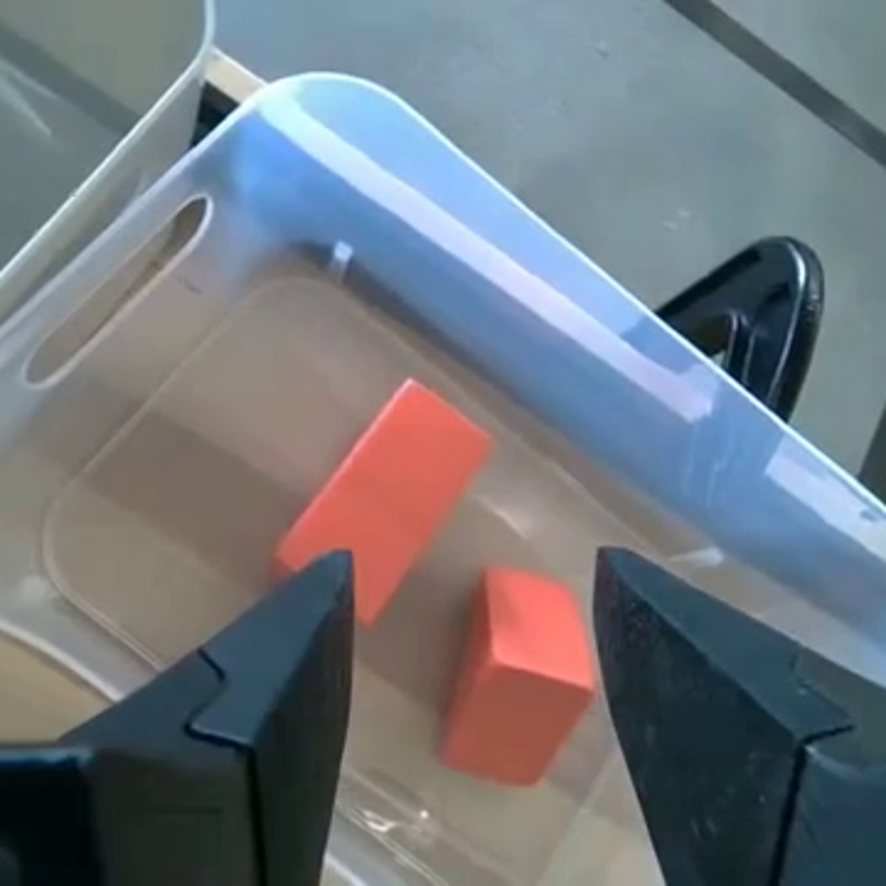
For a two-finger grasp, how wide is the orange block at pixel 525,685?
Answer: 34 millimetres
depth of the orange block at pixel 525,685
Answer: 205 millimetres
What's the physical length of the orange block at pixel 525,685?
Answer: 57 millimetres
